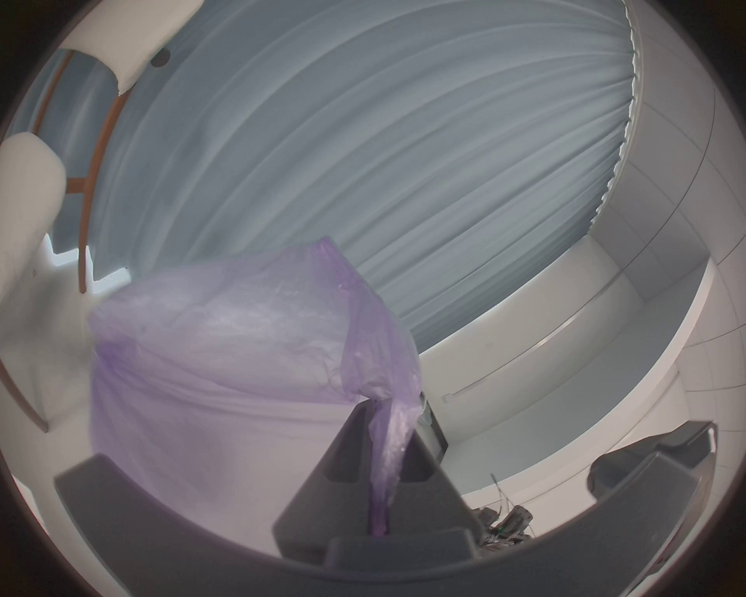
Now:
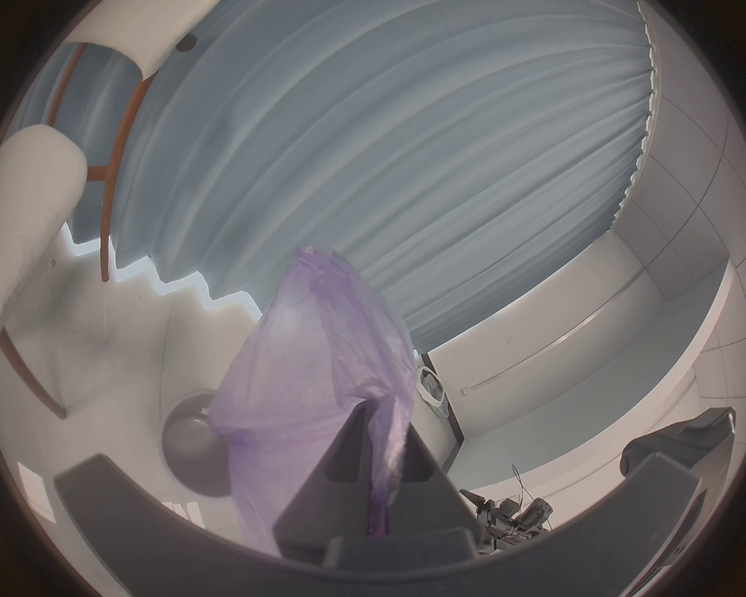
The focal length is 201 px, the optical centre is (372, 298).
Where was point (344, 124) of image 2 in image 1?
[318, 137]
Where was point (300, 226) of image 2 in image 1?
[275, 238]
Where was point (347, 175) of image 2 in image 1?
[320, 188]
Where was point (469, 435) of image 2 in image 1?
[452, 441]
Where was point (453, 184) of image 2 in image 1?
[427, 195]
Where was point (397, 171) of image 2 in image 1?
[371, 184]
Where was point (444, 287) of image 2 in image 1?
[422, 296]
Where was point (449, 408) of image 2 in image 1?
[432, 416]
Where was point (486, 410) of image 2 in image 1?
[469, 415]
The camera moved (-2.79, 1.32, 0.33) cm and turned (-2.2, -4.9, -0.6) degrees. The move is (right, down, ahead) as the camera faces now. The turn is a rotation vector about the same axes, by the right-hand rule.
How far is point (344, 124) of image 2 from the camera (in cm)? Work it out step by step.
Same point in image 1: (318, 137)
Lens distortion: too large to triangulate
Depth by eye ≈ 40.0 cm
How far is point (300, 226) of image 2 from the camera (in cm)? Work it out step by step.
Same point in image 1: (275, 238)
Lens distortion: too large to triangulate
Depth by eye ≈ 59.8 cm
